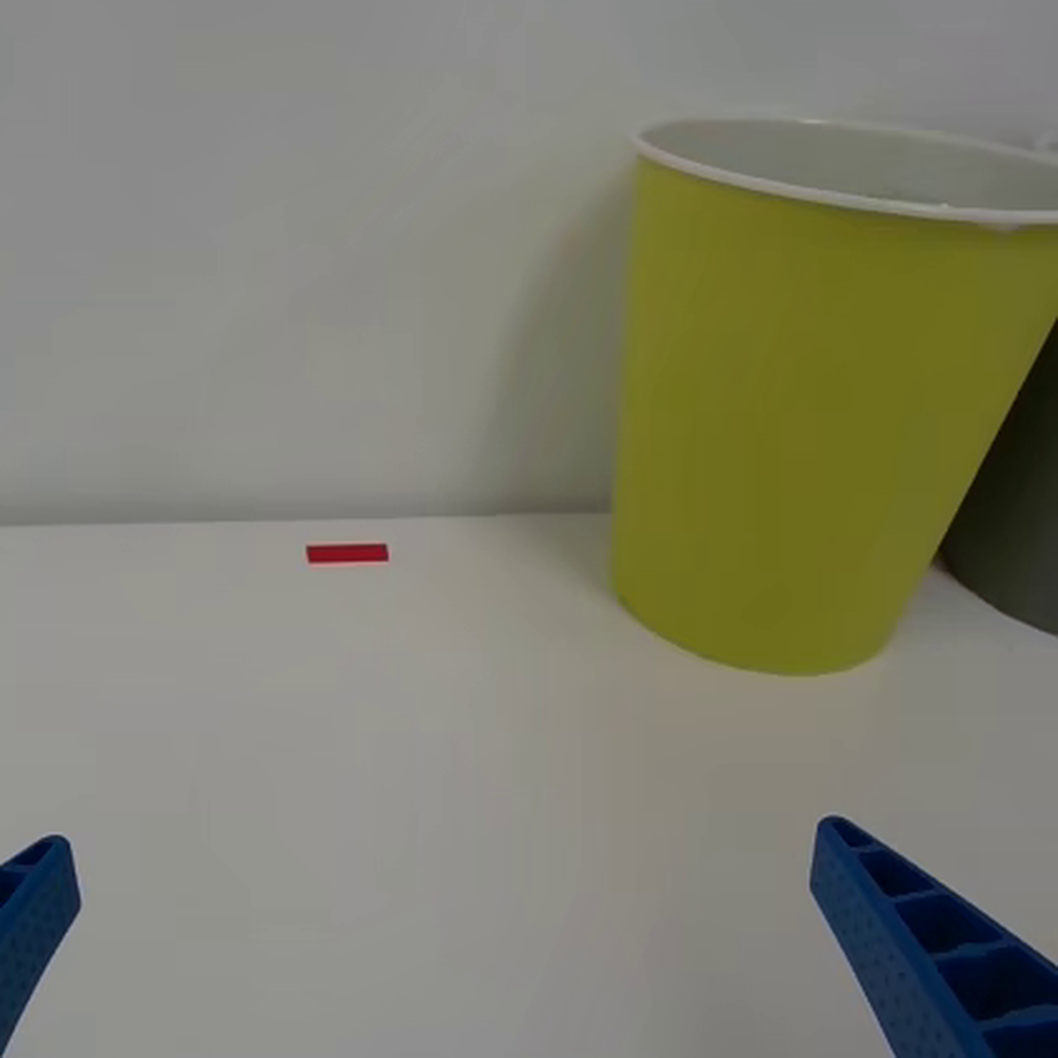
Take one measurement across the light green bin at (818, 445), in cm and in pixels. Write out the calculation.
Actual size ≈ 28.6 cm
Edges: (817, 673), (852, 125)
Size in the image = √((852 - 817)² + (673 - 125)²) = 549 px
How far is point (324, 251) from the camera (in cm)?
52.3
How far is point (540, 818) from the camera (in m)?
0.40
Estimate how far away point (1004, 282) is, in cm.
36.9
